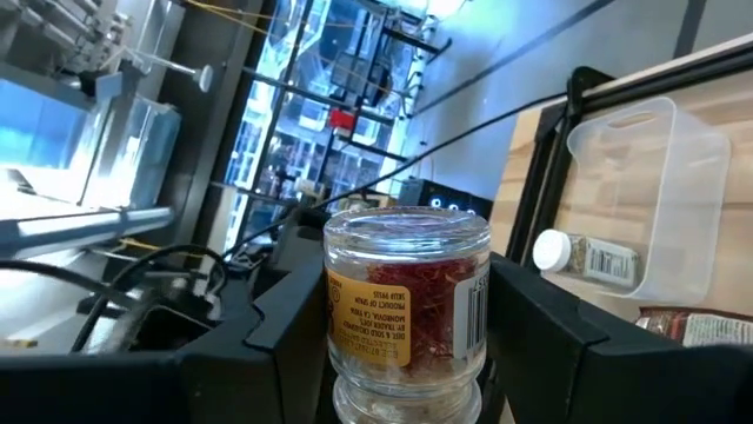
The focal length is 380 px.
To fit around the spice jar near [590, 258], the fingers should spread 4.5 centimetres.
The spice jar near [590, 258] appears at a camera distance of 40.0 centimetres.
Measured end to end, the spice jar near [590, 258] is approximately 11.3 centimetres.
